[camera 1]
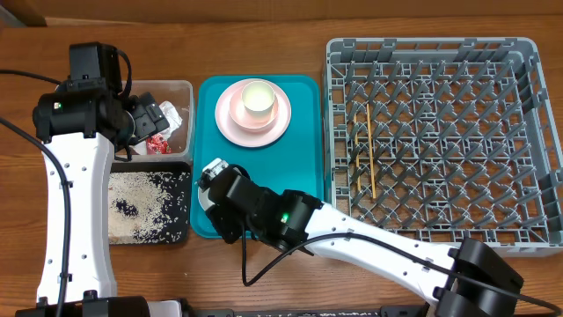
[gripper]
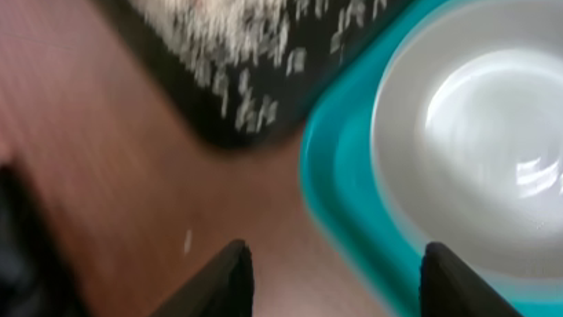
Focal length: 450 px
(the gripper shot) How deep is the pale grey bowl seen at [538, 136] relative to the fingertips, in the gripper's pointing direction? 11.5 centimeters
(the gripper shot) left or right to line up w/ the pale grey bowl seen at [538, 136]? right
